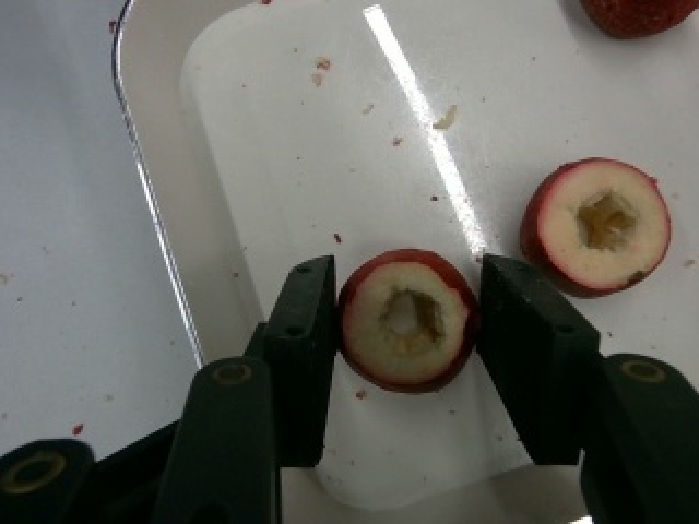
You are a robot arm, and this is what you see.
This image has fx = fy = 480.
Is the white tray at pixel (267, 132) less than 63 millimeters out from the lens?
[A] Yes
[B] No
B
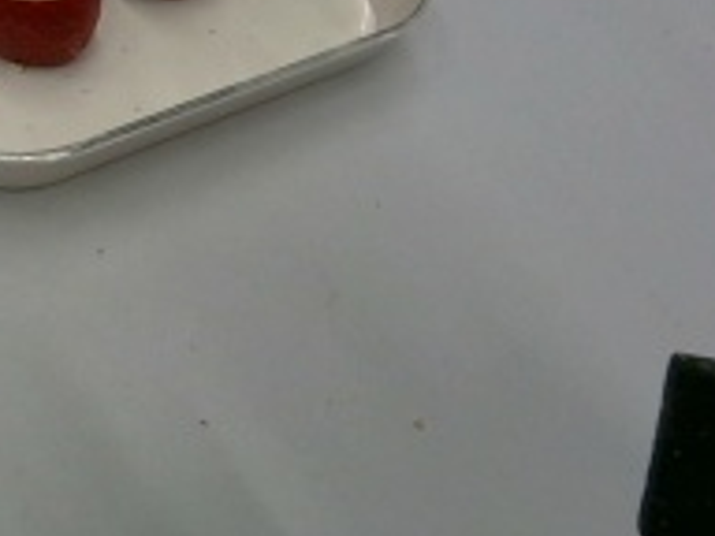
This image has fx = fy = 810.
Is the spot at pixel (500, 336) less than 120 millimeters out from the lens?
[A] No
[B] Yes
A
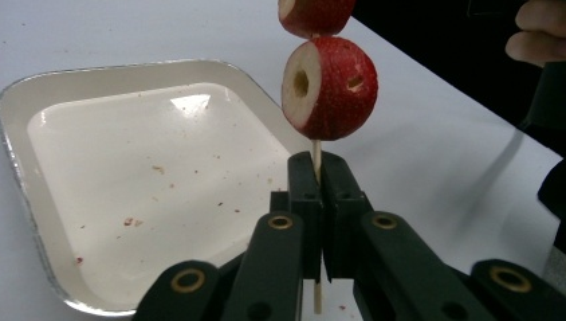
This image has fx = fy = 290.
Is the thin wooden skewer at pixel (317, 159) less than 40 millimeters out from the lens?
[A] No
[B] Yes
A
